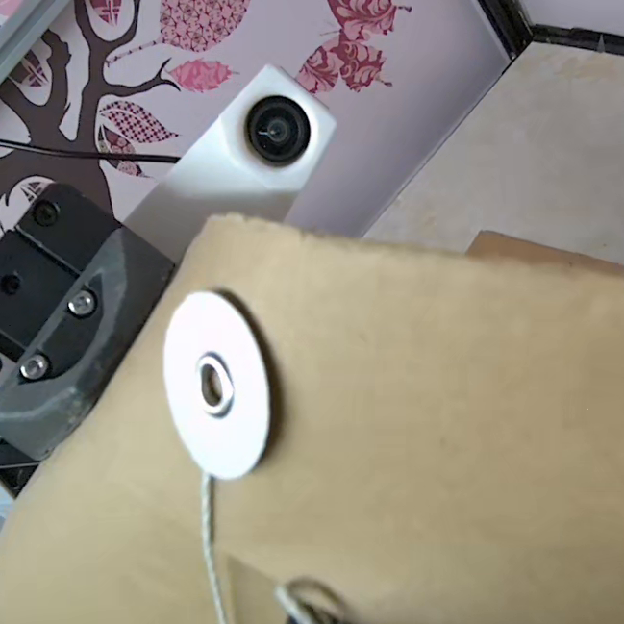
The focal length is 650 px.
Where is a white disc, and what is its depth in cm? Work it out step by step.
Location: (212, 352)
Opposite edges: (201, 291), (232, 479)
Size in pixels = √((232 − 201)² + (479 − 291)²) = 191 px
Real size ≈ 2.6 cm
Depth = focal length × real size ÷ size in pixels = 650 × 2.6 ÷ 191 = 8.8 cm
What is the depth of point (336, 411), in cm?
8.1
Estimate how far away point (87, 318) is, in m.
0.18
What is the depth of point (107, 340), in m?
0.16
